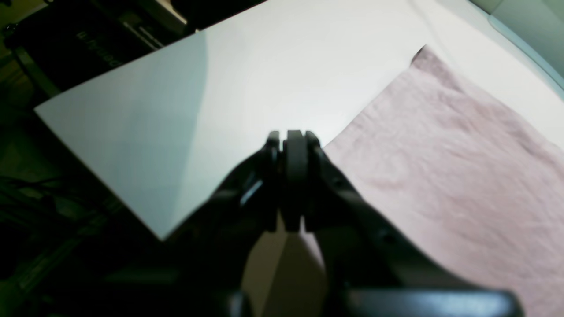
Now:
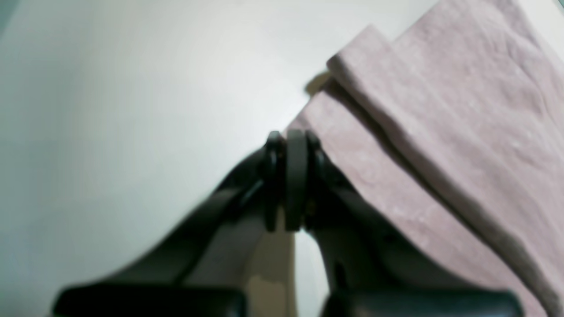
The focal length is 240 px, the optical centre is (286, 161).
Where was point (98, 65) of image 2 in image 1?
[243, 118]
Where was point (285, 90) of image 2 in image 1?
[322, 125]
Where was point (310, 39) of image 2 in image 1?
[330, 101]
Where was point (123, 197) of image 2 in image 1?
hidden
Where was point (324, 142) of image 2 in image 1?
[343, 147]
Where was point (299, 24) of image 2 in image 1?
[324, 95]
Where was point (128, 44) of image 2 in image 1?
[253, 109]
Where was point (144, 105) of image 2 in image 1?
[264, 134]
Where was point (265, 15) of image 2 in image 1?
[308, 92]
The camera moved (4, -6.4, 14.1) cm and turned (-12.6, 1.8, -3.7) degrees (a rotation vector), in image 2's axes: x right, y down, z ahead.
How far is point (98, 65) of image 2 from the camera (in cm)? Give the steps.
Same point in image 1: (243, 118)
Lens distortion: small
With the camera's turn undone = (243, 118) rotated by (12.6, -1.8, 3.7) degrees = (237, 57)
Shift in x = 237 - 98 = 139 px
Pixels from centre = 237 - 286 = -49 px
Depth = (focal length · move right - pixels from centre · move ahead) / shift = (240 · 4 - (-49) · 14.1) / 139 = (960 - (-690.9)) / 139 = 1650.9 / 139 = 11.9 cm
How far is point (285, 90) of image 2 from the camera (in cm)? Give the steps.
Same point in image 1: (322, 125)
Lens distortion: small
With the camera's turn undone = (322, 125) rotated by (12.6, -1.8, 3.7) degrees = (320, 71)
Shift in x = 320 - 285 = 35 px
Pixels from centre = 320 - 286 = 34 px
Depth = (focal length · move right - pixels from centre · move ahead) / shift = (240 · 4 - 34 · 14.1) / 35 = (960 - 479.4) / 35 = 480.6 / 35 = 13.7 cm
